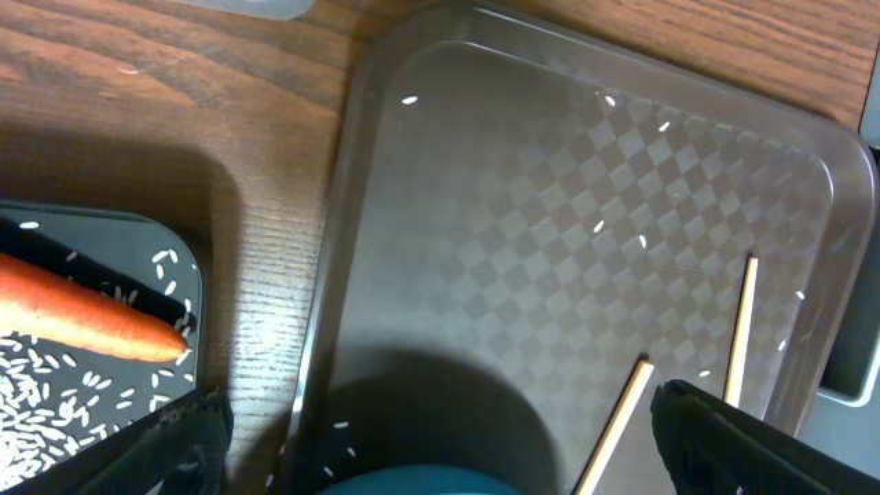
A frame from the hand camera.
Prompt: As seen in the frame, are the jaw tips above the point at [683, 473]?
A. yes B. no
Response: A. yes

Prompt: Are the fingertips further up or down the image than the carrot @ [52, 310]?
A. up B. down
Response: B. down

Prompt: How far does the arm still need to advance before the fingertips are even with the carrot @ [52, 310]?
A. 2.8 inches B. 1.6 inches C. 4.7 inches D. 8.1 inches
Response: A. 2.8 inches

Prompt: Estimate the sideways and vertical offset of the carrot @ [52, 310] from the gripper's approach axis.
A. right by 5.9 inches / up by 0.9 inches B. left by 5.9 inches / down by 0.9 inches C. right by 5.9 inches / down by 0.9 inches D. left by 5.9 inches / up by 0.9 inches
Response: B. left by 5.9 inches / down by 0.9 inches

